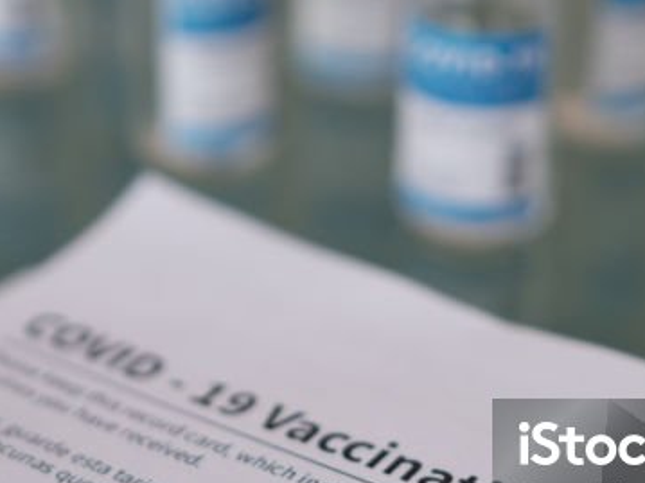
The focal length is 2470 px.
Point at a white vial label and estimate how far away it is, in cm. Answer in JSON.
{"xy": [473, 131], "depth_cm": 25.4}
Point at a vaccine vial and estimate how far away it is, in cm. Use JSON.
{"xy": [477, 65], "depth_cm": 25.1}
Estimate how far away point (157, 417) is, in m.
0.22
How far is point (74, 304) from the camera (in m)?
0.23
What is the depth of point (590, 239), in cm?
26.7
